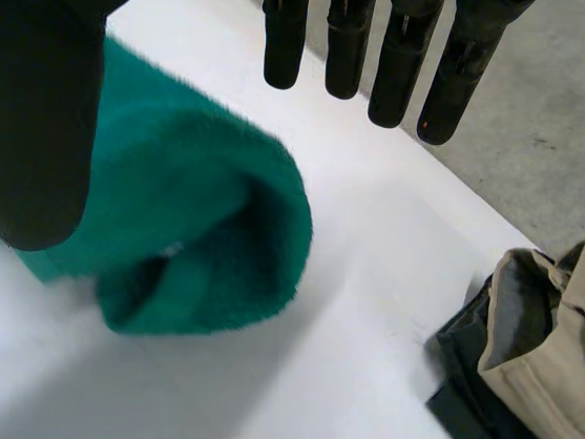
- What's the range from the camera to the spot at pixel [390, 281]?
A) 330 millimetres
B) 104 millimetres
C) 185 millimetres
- A
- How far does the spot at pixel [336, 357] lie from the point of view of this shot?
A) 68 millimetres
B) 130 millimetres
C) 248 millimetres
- C
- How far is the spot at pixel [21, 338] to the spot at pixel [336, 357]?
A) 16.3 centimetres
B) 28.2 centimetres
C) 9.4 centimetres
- A
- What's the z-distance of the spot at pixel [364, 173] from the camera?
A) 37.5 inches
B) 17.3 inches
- B
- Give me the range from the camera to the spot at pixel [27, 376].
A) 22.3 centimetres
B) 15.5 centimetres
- B
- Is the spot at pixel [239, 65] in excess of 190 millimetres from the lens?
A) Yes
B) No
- A
